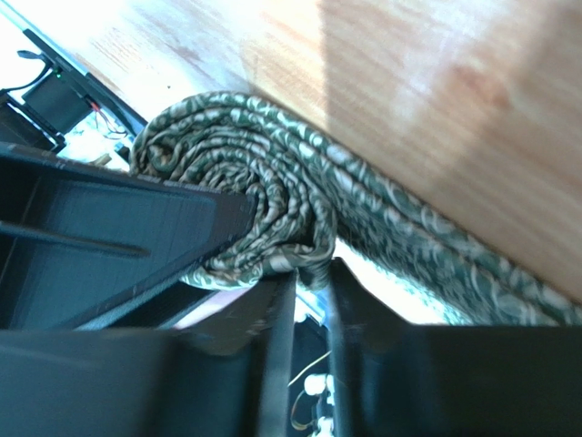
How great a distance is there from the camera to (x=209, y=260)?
0.409 feet

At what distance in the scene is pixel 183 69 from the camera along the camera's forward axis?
0.160 meters

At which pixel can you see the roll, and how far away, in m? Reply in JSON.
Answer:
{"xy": [236, 164], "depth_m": 0.125}

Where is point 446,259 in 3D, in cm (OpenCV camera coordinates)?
(3.7, 1.0, 9.0)

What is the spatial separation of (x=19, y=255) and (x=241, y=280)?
0.236 feet

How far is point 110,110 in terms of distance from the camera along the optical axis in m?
0.475

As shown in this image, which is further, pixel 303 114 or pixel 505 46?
pixel 303 114

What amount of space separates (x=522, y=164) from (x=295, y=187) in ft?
0.225

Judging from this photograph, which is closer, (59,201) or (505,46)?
(505,46)

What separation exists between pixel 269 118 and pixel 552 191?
77 mm

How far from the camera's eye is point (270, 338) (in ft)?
0.279

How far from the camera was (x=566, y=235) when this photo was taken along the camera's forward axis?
6.4 centimetres

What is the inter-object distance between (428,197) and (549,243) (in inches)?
1.06

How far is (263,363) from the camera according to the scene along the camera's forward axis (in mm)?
77

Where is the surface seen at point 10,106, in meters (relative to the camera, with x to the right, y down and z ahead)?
(-0.326, -0.130, 0.468)

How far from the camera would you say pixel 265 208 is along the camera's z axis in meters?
0.122

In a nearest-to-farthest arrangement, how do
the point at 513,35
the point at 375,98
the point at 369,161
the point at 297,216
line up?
the point at 513,35 → the point at 375,98 → the point at 369,161 → the point at 297,216

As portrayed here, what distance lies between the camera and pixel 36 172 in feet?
0.432
